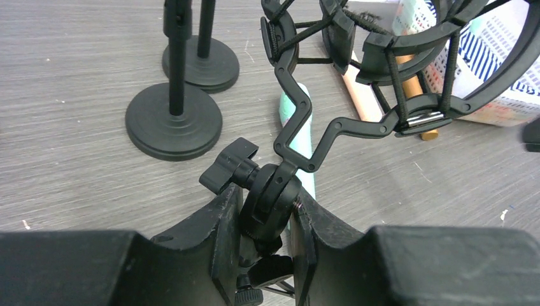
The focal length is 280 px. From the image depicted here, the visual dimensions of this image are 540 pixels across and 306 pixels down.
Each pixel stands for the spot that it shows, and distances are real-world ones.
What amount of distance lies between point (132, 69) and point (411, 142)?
0.431m

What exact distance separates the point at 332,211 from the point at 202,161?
0.167 meters

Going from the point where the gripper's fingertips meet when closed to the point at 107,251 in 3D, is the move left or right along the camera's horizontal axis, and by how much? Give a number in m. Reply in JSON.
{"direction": "left", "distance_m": 0.017}

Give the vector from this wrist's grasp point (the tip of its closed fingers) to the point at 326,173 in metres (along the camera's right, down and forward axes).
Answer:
(0.077, 0.007, 0.213)

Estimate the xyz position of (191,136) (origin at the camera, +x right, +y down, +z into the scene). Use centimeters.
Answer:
(-9.0, -2.1, 31.6)

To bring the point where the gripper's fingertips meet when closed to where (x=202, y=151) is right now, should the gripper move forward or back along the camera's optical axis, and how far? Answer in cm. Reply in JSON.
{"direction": "forward", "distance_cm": 17.0}

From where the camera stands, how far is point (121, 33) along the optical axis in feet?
1.294

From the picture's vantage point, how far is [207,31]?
35.1 centimetres

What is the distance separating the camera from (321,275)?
0.060 m

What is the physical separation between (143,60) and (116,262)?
1.327 ft

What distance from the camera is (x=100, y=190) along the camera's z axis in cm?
27.2

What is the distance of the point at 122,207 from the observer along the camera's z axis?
0.269 meters

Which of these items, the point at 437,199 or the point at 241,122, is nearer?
the point at 241,122

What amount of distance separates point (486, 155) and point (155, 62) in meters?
0.568

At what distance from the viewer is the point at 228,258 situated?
0.097 metres

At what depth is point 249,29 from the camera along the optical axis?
486 mm

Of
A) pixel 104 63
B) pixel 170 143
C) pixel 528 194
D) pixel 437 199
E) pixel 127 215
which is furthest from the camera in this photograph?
pixel 528 194

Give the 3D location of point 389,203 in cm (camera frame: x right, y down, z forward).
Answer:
(15.9, 6.5, 36.4)

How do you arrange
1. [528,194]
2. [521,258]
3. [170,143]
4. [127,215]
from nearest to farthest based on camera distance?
[521,258], [127,215], [170,143], [528,194]

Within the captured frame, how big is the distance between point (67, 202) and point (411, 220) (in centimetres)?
39.3

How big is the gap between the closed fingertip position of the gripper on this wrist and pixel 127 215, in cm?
18.5

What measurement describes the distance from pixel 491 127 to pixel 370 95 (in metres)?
0.298

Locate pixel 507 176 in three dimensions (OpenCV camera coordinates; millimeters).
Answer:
(407, 38, 466)

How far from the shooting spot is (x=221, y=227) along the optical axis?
0.085 meters

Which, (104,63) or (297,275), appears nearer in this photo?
(297,275)

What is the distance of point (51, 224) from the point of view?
9.64 inches

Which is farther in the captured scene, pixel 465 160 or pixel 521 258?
pixel 465 160
